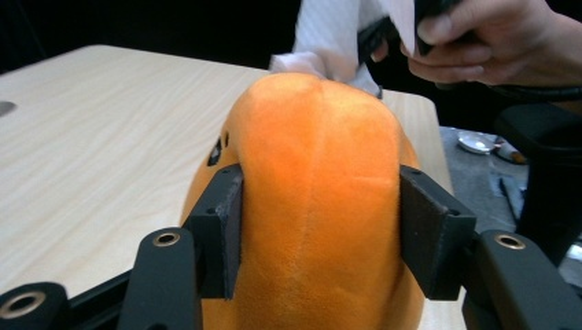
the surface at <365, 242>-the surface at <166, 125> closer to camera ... surface at <365, 242>
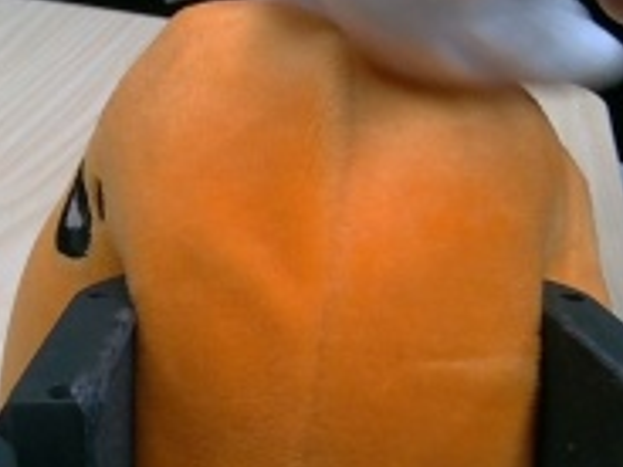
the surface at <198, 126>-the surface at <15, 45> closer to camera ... surface at <198, 126>
